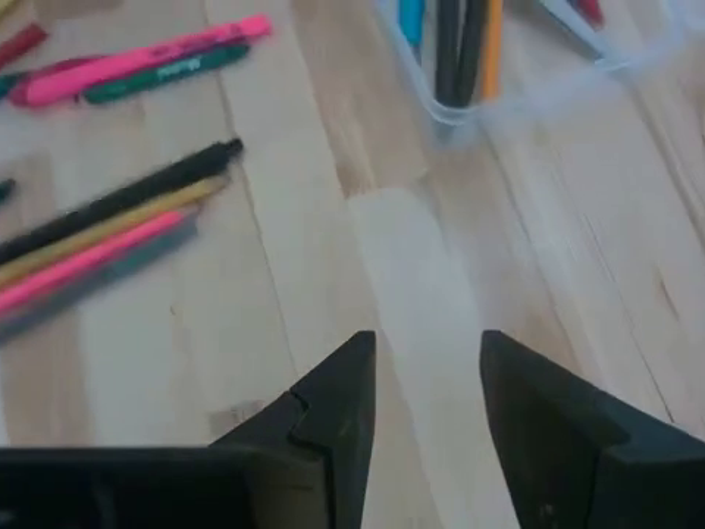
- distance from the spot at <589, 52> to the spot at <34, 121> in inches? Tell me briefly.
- Looks like 11.6 inches.
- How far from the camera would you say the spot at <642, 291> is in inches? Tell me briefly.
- Close to 8.4 inches.
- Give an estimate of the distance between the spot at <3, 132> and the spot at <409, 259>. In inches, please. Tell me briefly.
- 8.8 inches or so.
